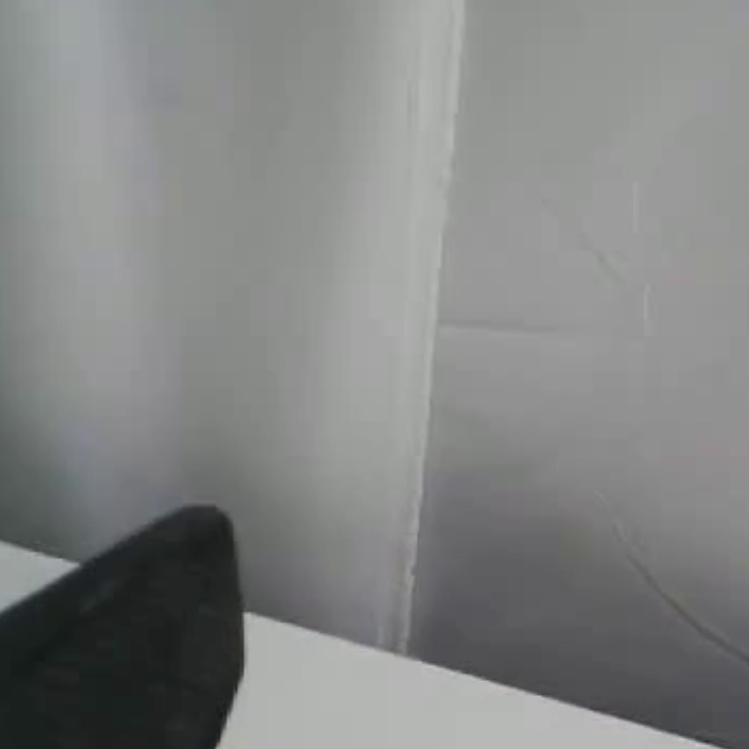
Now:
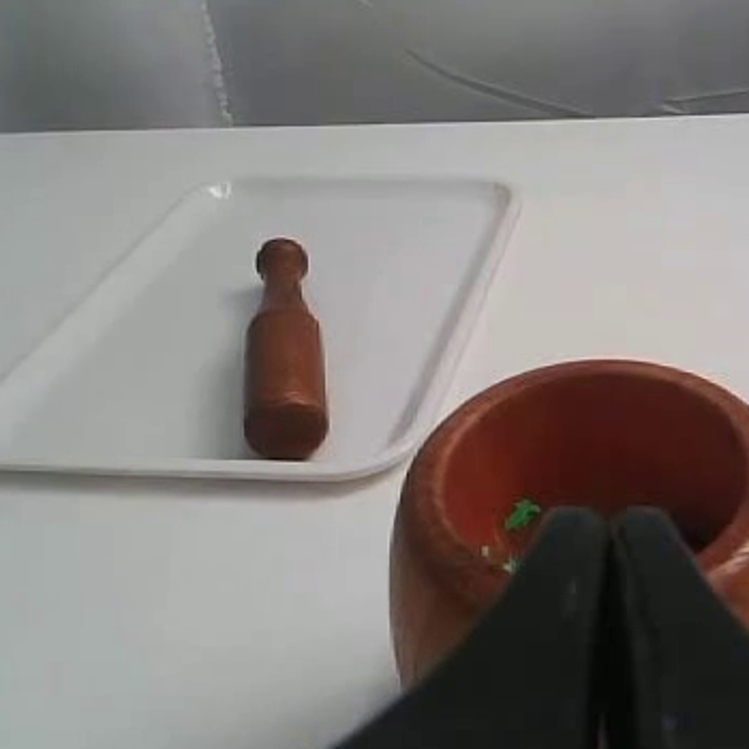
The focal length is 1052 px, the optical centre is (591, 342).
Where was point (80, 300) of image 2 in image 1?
out of view
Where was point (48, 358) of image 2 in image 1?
out of view
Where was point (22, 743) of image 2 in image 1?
out of view
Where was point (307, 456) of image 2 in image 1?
out of view
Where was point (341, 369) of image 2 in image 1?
out of view
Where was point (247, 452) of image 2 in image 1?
out of view
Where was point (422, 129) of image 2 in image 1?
out of view
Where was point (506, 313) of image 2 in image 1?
out of view
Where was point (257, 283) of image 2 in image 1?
out of view
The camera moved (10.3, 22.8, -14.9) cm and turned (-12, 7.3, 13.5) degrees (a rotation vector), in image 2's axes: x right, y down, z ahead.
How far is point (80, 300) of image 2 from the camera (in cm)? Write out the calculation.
In image 1: out of view, so can't triangulate
Estimated depth: about 53.6 cm
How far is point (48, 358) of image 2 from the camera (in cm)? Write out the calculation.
In image 1: out of view, so can't triangulate
Estimated depth: about 48.7 cm
